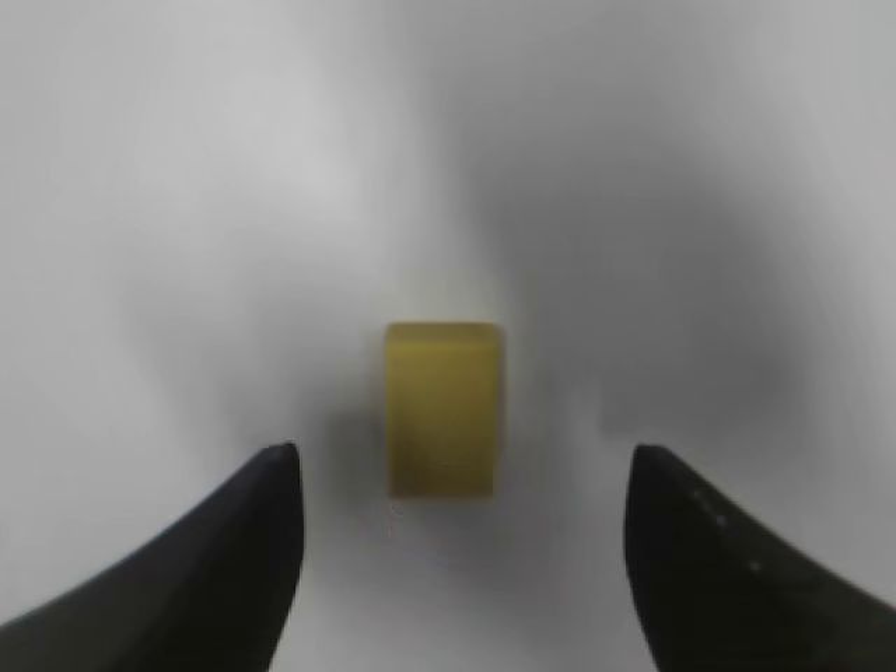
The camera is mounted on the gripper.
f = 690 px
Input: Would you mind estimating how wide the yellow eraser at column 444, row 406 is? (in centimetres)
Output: I'd put it at 2.2 cm.
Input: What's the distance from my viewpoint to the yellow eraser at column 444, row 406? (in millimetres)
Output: 129 mm.
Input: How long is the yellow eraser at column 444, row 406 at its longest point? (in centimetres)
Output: 3.4 cm.
